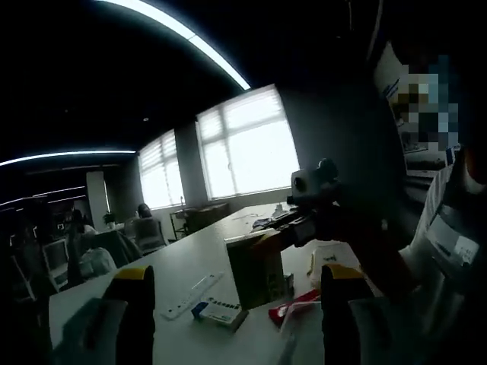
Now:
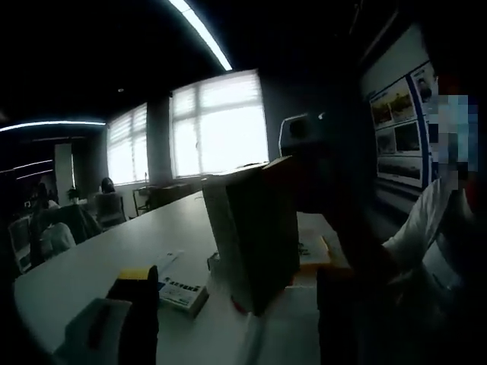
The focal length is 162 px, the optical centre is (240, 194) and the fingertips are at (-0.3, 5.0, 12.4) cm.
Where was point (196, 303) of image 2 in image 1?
[237, 319]
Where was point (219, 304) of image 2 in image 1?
[257, 319]
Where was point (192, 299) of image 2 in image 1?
[233, 316]
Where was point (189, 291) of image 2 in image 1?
[231, 309]
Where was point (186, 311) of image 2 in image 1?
[227, 326]
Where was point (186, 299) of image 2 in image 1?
[227, 316]
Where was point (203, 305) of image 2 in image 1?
[243, 320]
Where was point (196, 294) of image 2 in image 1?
[237, 311]
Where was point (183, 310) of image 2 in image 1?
[225, 325]
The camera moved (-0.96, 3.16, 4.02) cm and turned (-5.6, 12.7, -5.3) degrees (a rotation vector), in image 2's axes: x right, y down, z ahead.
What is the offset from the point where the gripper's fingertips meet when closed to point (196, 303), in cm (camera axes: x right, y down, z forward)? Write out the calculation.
Same point in image 1: (237, 319)
Lens distortion: too large to triangulate
Estimated depth ≈ 27.1 cm
Right of the camera ≈ -9.2 cm
Down from the camera ≈ 22.8 cm
Offset = (right, down, depth) - fingertips = (-9.2, 22.8, 27.1) - (-0.3, 5.0, 12.4) = (-8.9, 17.8, 14.7) cm
Between the fingers? no
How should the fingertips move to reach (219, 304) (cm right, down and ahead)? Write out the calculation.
Same point in image 1: (257, 319)
Lens distortion: too large to triangulate
Estimated depth ≈ 29.0 cm
Right of the camera ≈ -4.6 cm
Down from the camera ≈ 24.0 cm
Offset = (right, down, depth) - fingertips = (-4.6, 24.0, 29.0) - (-0.3, 5.0, 12.4) = (-4.3, 19.0, 16.6) cm
Between the fingers? no
